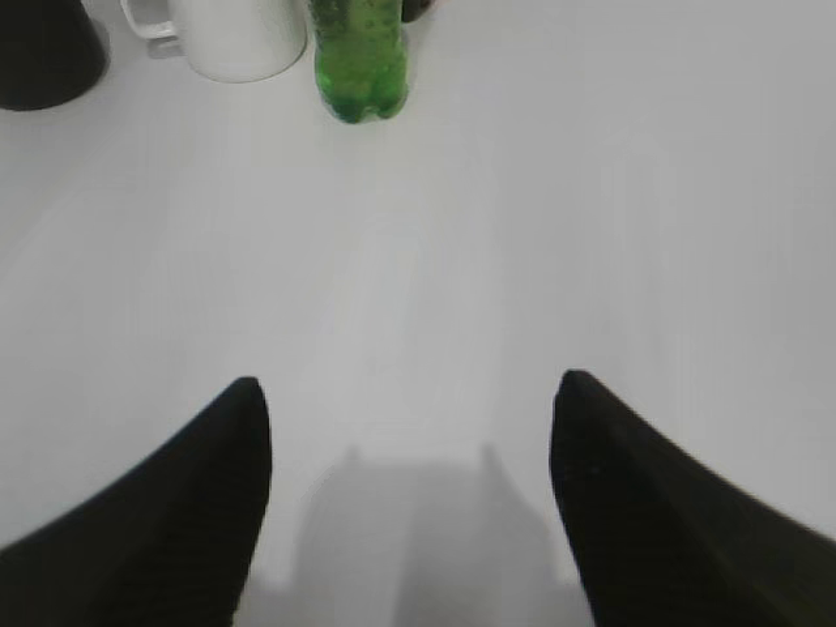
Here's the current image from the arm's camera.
Q: Say how far the tool tip is from the white ceramic mug @ (237, 37). (Unit: inches)
A: Around 14.1 inches.
